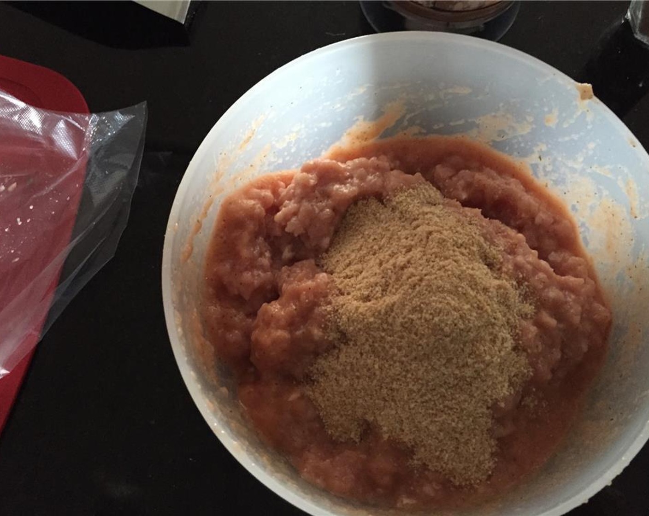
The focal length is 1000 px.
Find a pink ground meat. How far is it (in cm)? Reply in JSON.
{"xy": [297, 293], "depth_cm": 43.4}
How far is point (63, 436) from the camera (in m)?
0.459
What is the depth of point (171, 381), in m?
0.465
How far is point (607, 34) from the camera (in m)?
0.517
